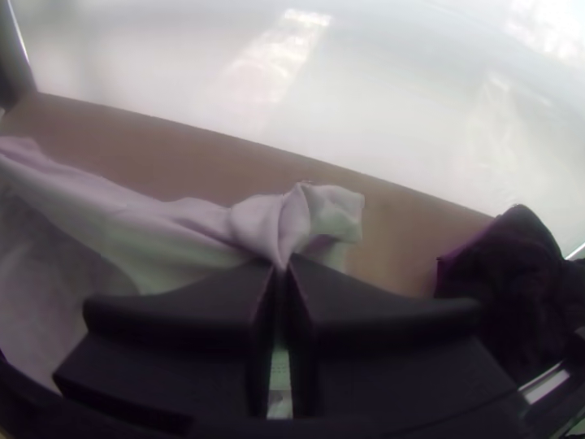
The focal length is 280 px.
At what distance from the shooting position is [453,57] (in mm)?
268

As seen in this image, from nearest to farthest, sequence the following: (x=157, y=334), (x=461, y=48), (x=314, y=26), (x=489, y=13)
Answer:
(x=157, y=334)
(x=489, y=13)
(x=461, y=48)
(x=314, y=26)

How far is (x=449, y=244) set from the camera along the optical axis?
291 millimetres

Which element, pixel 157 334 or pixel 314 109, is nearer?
pixel 157 334

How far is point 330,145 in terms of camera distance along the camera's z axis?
36.9 cm

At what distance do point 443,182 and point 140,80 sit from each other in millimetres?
591

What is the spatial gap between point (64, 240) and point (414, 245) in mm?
413

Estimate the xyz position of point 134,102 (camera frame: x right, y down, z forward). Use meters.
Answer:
(-0.316, -0.225, 0.456)

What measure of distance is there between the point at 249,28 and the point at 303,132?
0.18m

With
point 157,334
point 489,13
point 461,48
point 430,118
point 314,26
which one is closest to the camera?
point 157,334

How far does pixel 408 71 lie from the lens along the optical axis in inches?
12.22

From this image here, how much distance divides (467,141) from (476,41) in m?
0.16

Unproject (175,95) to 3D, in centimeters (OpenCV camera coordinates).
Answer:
(-20.8, -21.6, 43.0)

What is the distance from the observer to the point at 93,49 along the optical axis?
42.7 centimetres

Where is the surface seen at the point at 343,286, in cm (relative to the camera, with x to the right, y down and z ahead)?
(1.2, 1.6, 6.4)

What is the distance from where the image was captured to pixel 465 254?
0.745 feet

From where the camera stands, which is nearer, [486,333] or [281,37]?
[486,333]

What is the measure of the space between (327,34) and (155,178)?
0.961 ft

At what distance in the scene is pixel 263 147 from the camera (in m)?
0.35

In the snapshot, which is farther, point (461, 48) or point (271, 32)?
point (271, 32)

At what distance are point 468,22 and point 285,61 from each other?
0.868 feet

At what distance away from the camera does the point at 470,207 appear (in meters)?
0.33

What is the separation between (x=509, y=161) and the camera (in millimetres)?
348
